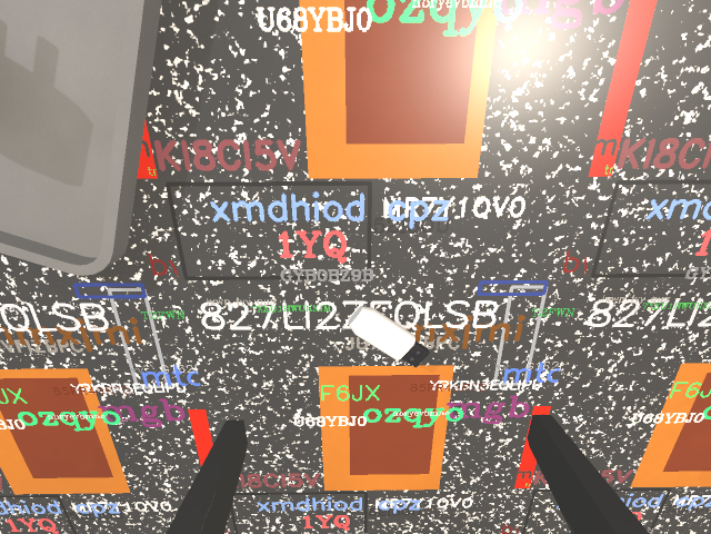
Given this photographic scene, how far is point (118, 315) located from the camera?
201 mm

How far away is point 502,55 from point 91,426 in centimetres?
30.3

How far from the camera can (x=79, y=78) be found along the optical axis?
0.504ft

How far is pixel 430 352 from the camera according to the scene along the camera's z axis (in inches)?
8.34

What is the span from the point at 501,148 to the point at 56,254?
8.47 inches

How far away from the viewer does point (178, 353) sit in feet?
0.691

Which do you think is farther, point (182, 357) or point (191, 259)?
point (182, 357)

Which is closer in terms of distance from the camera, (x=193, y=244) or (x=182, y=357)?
(x=193, y=244)

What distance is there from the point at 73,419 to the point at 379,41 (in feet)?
0.893

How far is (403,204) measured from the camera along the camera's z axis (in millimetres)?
178

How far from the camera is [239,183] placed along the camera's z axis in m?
0.174

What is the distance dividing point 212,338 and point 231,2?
0.522ft

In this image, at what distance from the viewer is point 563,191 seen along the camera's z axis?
177mm

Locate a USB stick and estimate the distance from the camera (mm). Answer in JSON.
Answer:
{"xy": [387, 336], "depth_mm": 196}

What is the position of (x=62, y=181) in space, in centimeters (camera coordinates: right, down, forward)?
(-13.4, -3.9, 17.0)

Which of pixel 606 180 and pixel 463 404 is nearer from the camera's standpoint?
pixel 606 180

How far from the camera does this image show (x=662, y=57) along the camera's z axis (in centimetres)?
15.5

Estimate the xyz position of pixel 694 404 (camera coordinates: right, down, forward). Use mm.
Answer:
(209, 84, 229)
